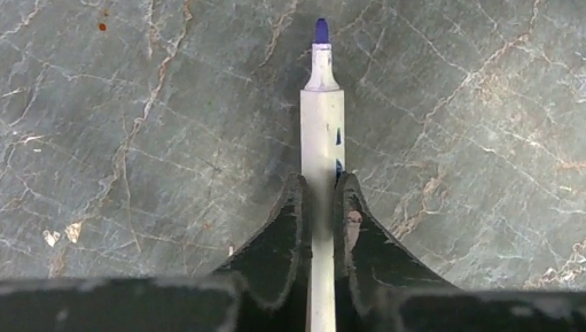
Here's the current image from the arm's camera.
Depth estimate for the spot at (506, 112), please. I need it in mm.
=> 146 millimeters.
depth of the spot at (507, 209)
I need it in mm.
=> 153 millimeters.
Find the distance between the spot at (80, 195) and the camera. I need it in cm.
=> 16 centimeters.
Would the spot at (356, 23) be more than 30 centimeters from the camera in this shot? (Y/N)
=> N.
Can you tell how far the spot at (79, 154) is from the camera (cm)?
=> 16 centimeters.
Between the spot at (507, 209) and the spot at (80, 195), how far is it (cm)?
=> 13 centimeters.
